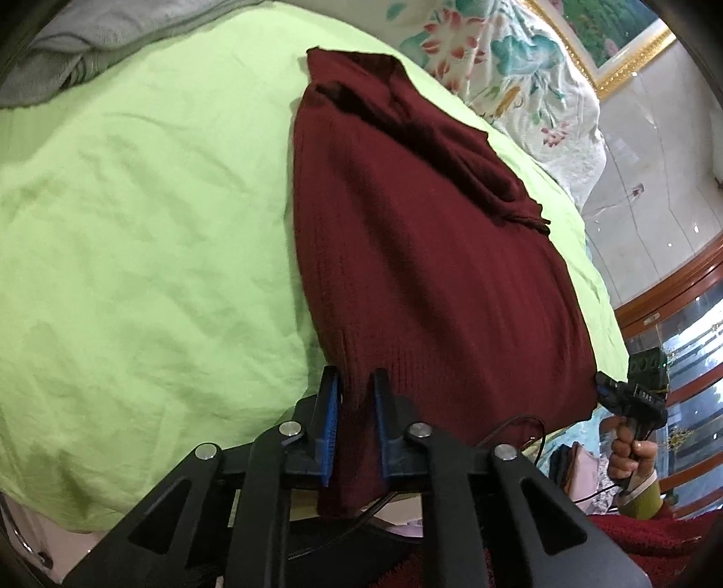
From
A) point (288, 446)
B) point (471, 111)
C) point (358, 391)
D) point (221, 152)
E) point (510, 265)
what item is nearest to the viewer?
point (288, 446)

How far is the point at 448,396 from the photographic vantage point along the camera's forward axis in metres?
0.15

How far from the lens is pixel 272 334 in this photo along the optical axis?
126mm

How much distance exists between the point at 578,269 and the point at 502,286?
0.50 meters

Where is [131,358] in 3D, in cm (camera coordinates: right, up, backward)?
(-9.4, -2.3, -8.7)

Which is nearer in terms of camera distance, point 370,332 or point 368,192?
point 370,332

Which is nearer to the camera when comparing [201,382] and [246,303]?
[201,382]

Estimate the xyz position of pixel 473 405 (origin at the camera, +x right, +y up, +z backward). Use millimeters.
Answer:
(74, -65, -159)

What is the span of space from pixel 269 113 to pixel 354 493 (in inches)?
10.25

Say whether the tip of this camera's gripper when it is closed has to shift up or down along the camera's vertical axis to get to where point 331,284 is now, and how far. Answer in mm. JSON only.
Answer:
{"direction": "up", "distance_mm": 44}

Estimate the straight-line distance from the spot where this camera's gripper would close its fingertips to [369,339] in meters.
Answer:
0.02

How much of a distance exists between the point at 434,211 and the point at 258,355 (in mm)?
179

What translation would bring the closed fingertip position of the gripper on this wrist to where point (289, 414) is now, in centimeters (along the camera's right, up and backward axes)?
(-3.0, -1.5, 1.5)

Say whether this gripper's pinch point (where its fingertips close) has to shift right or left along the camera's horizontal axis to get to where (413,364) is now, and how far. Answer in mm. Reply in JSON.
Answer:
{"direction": "right", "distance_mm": 32}

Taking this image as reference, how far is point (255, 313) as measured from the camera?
0.12 m

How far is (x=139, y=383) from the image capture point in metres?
0.09

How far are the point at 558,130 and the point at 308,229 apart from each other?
1014 millimetres

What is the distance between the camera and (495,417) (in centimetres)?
16.5

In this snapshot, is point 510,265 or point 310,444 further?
point 510,265

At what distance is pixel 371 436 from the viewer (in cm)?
11.8

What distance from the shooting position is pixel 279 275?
139mm

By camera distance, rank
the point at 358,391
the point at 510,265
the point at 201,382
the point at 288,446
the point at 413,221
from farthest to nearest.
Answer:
the point at 510,265
the point at 413,221
the point at 358,391
the point at 201,382
the point at 288,446

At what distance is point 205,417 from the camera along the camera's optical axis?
0.321 ft

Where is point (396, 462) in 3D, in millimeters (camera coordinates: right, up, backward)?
(11, -44, -68)

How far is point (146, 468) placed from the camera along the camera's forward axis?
7.5 centimetres

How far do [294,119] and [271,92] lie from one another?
0.140 feet

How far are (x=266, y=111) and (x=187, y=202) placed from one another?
117mm
